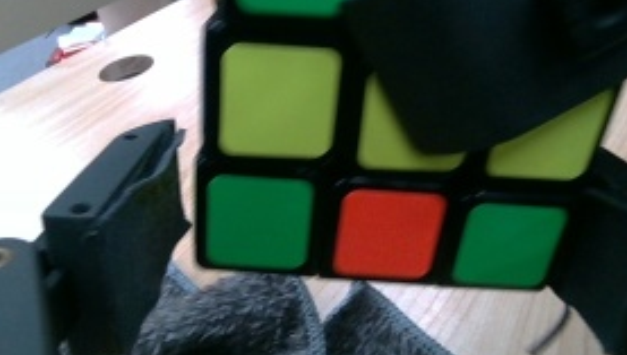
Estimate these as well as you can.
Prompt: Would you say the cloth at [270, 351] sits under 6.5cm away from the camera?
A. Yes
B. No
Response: B

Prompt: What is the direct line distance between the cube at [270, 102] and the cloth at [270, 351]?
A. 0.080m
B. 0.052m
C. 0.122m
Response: C

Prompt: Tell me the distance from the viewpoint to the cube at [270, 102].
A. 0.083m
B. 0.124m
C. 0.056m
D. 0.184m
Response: C

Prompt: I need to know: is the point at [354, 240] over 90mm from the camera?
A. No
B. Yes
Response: A

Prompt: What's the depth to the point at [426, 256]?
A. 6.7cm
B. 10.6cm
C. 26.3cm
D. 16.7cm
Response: A

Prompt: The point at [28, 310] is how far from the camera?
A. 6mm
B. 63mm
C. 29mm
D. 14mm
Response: B

